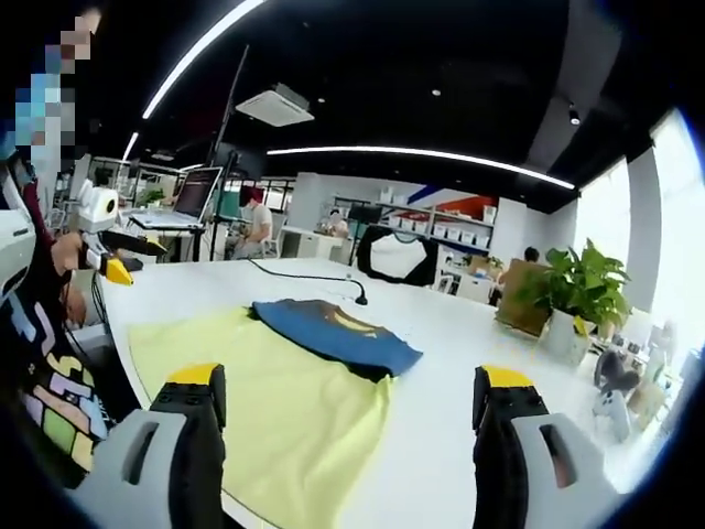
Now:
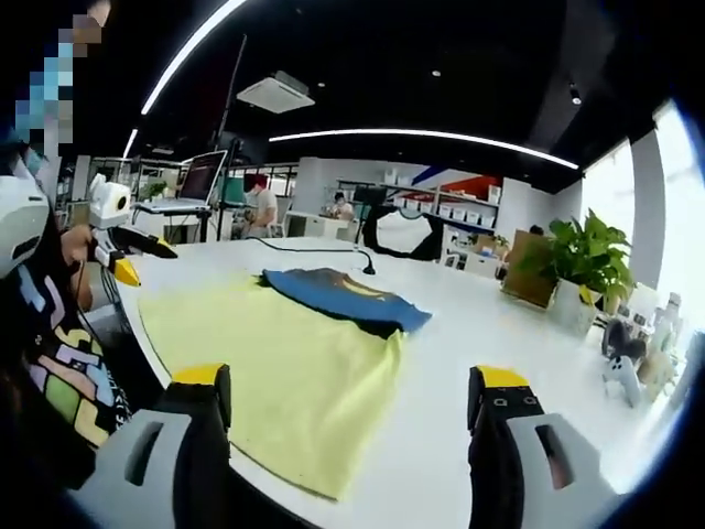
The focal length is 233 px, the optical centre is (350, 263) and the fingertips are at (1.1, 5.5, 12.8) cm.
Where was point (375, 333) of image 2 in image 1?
[364, 376]
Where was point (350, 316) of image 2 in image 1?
[340, 358]
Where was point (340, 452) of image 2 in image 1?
[326, 504]
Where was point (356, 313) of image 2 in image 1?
[346, 355]
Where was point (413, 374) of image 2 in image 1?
[402, 421]
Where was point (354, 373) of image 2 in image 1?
[341, 420]
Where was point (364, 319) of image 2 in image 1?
[353, 362]
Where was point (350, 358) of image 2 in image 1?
[338, 404]
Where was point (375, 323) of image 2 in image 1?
[364, 367]
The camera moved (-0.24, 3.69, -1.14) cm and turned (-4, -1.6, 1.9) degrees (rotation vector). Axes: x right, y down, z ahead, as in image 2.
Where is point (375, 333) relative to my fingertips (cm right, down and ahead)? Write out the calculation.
Same point in image 1: (364, 376)
Lens distortion: too large to triangulate
Depth by eye ≈ 31.7 cm
Right of the camera ≈ 3.5 cm
Down from the camera ≈ 9.9 cm
From the fingertips = (right, down, depth) - fingertips = (3.5, 9.9, 31.7) - (1.1, 5.5, 12.8) = (2.4, 4.4, 18.9) cm
Would the fingertips close on that exact spot? no
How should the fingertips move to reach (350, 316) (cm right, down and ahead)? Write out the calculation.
Same point in image 1: (340, 358)
Lens distortion: too large to triangulate
Depth by eye ≈ 35.1 cm
Right of the camera ≈ 0.1 cm
Down from the camera ≈ 8.2 cm
From the fingertips = (right, down, depth) - fingertips = (0.1, 8.2, 35.1) - (1.1, 5.5, 12.8) = (-1.0, 2.7, 22.3) cm
Would the fingertips close on that exact spot? no
